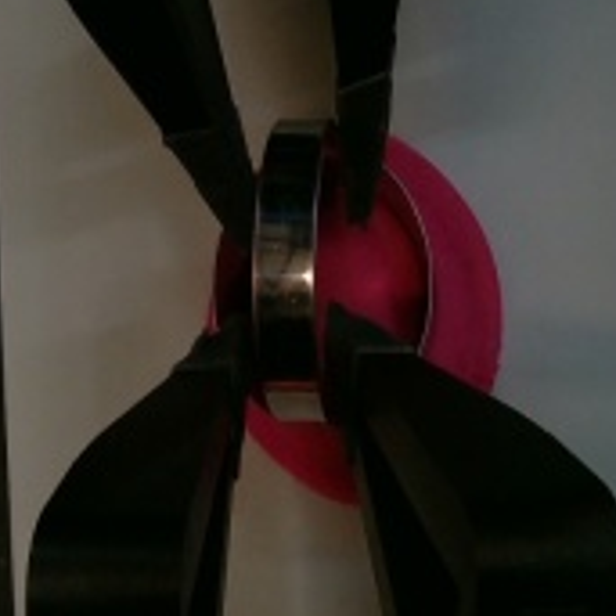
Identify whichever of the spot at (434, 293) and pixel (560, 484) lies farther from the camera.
the spot at (434, 293)
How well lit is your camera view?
It is dim, with your fingers showing up as very dark shapes.
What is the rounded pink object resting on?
The rounded pink object is resting on a pale, plain surface.
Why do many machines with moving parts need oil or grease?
Oil or grease reduces friction, so the parts move smoothly and wear out more slowly.
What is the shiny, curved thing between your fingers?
A metallic ring or band
